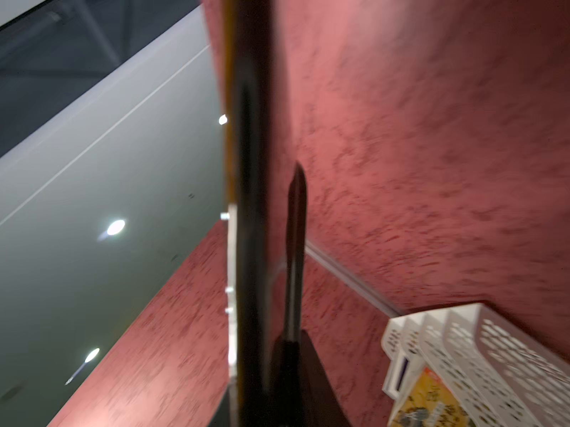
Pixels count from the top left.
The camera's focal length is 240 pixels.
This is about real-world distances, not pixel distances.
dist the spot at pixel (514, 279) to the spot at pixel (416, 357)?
33 centimeters
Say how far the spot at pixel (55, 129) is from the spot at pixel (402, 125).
174 centimeters
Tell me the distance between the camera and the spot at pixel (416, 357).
63 centimeters
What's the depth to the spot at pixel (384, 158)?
37 centimeters
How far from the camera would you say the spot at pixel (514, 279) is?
40 centimeters
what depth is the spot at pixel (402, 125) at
31 centimeters
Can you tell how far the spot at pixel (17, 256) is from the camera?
143 centimeters
